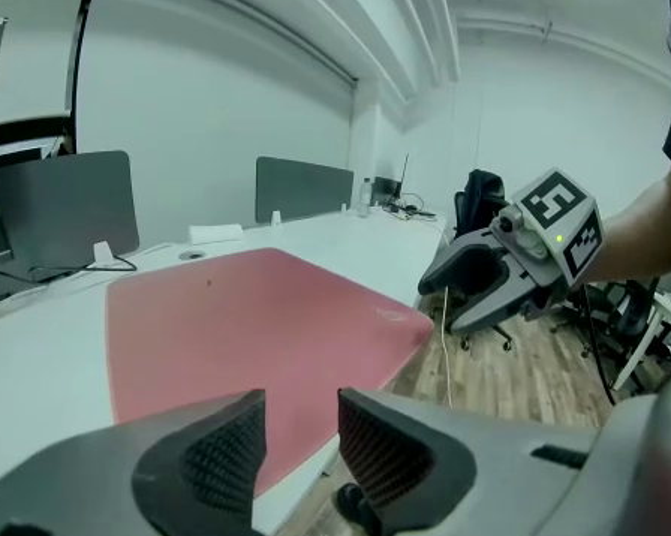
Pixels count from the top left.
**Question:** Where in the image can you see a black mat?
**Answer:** No black mat in view, so I can't say.

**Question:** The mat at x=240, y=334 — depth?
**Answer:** 0.8 ft

